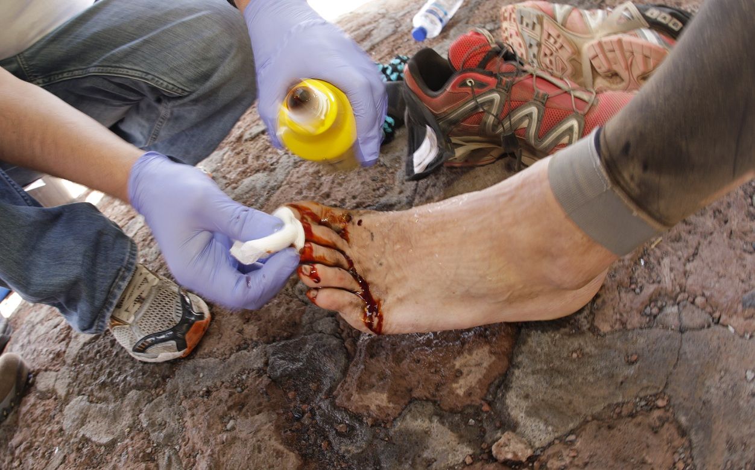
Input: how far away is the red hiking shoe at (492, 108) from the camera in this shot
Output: About 58.0 cm from the camera.
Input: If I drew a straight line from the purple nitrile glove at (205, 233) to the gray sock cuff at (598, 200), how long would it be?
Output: Roughly 32.4 cm.
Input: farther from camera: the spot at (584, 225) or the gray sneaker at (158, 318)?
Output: The gray sneaker at (158, 318), by depth.
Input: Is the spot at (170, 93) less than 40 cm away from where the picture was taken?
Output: No
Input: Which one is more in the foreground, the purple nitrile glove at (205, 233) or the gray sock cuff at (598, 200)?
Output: Looks like the gray sock cuff.
